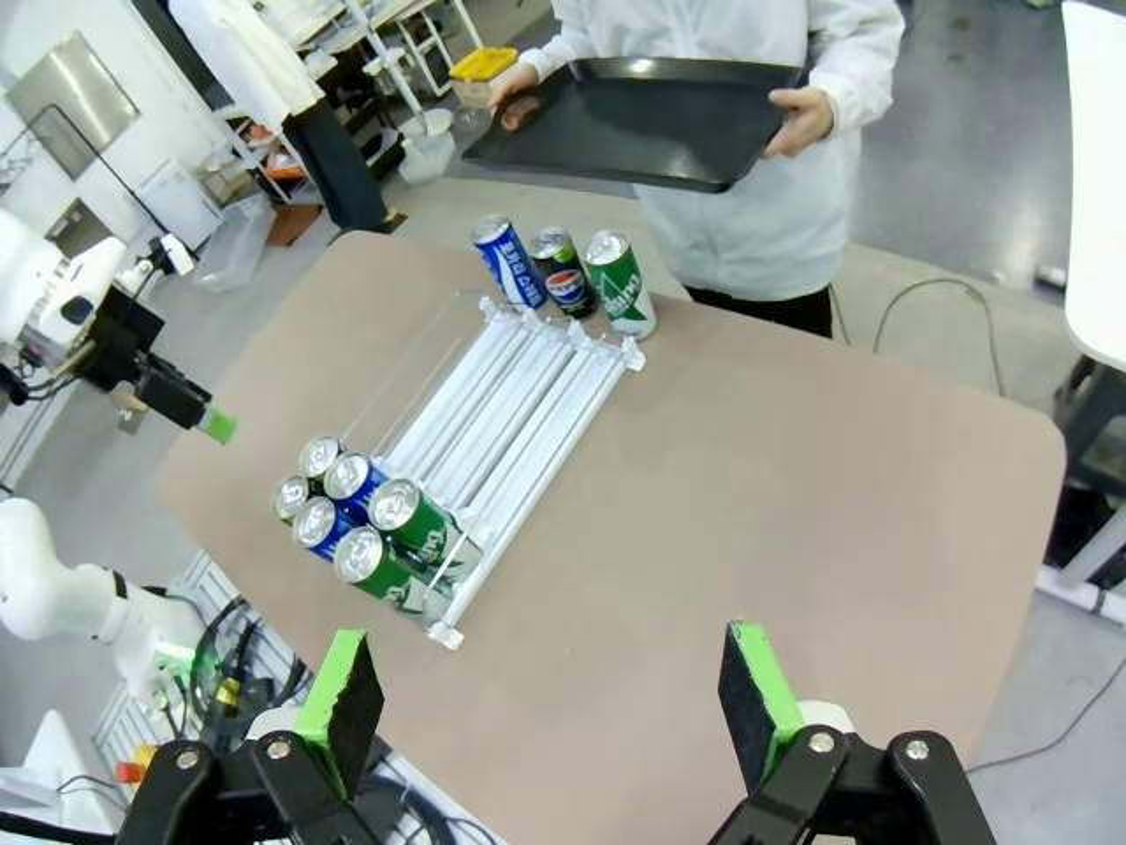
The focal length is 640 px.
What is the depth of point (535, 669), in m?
0.57
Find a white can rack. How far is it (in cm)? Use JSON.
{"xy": [514, 382], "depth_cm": 75.9}
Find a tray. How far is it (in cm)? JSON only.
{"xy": [690, 124], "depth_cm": 60.2}
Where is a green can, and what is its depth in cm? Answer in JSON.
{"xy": [400, 509], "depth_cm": 54.3}
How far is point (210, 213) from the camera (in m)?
3.38
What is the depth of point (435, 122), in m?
2.94
